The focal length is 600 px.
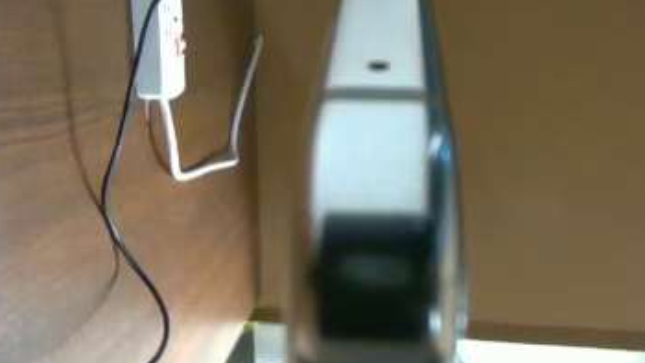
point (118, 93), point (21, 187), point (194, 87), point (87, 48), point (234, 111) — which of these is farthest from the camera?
point (234, 111)

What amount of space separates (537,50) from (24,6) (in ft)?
2.242

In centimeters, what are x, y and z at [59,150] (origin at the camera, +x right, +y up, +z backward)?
(-17.9, 2.3, -43.3)

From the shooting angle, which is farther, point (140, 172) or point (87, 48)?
point (140, 172)

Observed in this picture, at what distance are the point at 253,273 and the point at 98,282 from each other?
0.497 meters

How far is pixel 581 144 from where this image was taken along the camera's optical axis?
34.02 inches

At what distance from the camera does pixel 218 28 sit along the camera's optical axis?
0.752 metres

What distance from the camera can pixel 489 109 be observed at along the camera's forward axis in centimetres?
88.0

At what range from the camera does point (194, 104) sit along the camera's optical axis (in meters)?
0.683

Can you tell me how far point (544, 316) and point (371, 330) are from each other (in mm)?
986

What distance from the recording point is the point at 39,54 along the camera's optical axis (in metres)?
0.403

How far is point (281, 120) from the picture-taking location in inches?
37.79

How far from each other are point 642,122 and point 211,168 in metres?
0.618

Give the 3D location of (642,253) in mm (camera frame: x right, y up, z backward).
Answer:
(496, -113, -890)

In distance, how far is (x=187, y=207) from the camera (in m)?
0.676

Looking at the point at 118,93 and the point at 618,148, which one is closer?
the point at 118,93

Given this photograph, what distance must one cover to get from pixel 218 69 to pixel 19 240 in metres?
0.406

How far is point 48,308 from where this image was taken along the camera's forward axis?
43.4cm

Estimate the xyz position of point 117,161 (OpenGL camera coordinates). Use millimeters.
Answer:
(-166, 18, -511)

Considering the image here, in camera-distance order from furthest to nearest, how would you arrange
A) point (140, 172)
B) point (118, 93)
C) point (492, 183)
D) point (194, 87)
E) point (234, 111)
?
1. point (492, 183)
2. point (234, 111)
3. point (194, 87)
4. point (140, 172)
5. point (118, 93)

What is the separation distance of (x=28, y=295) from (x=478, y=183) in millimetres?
663

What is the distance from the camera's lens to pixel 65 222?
447 mm

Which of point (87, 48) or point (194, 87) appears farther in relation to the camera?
point (194, 87)
